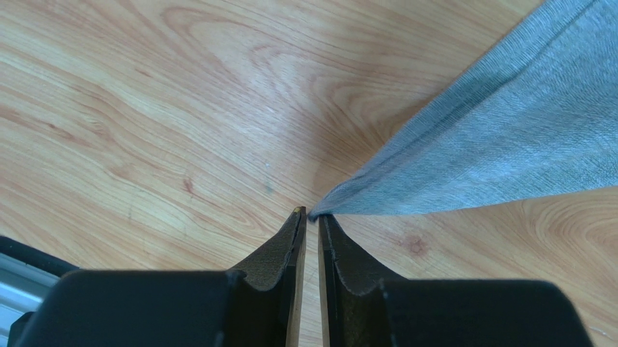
Say whether the cloth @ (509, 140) is left of the gripper. -> Nope.
Report the distance the cloth lies ahead of the fingertips along the gripper's heading. -> Around 29 millimetres to go.
